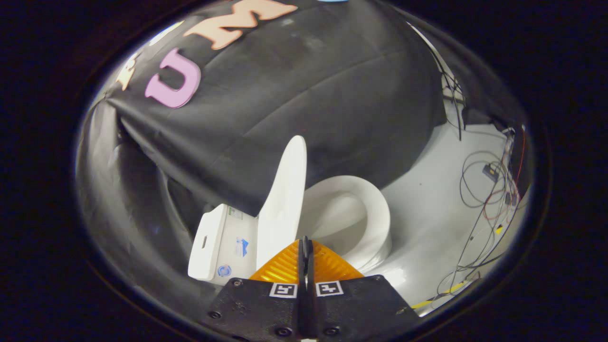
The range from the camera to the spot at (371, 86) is 35.2 cm.
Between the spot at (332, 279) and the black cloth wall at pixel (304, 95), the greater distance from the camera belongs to the black cloth wall at pixel (304, 95).
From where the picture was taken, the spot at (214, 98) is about 35.3 cm away.
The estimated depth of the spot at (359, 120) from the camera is 42.6 cm.
